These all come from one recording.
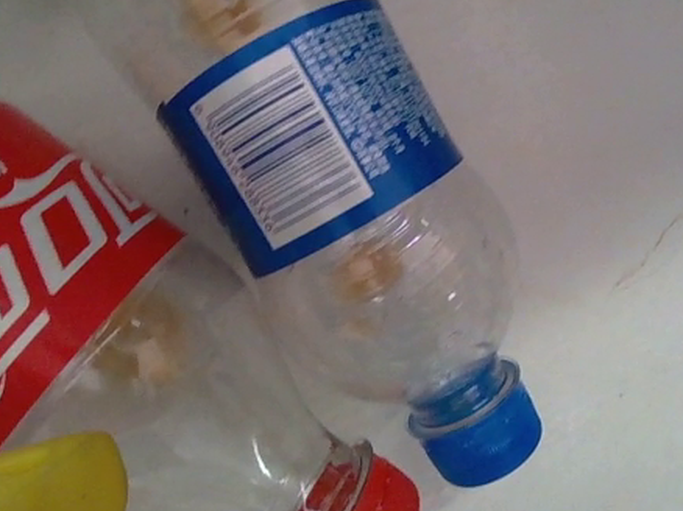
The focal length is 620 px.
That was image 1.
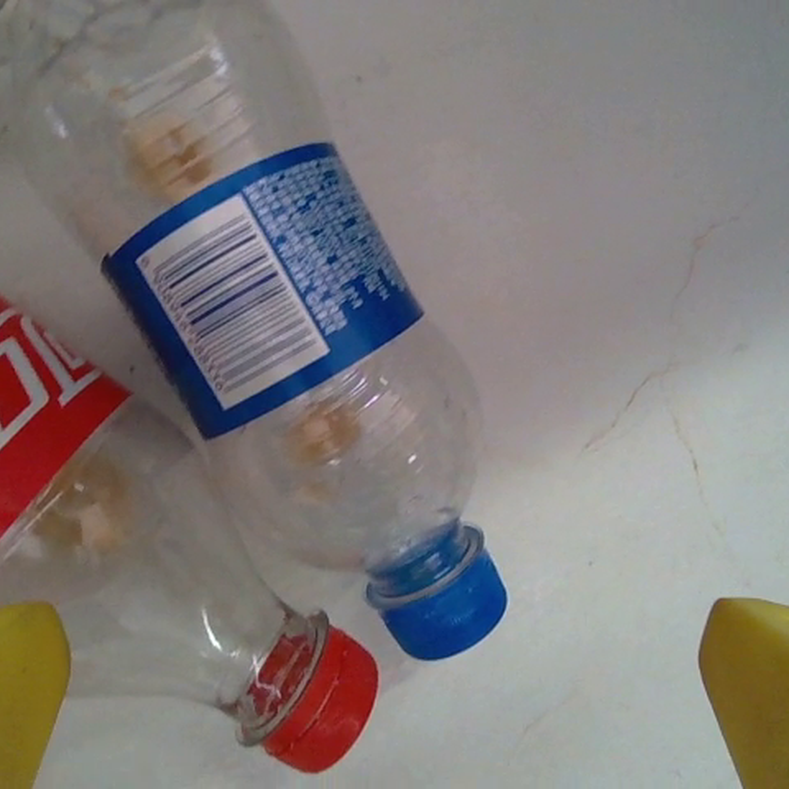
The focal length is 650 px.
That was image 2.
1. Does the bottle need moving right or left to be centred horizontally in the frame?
Right.
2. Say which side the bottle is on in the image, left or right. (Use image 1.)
Left.
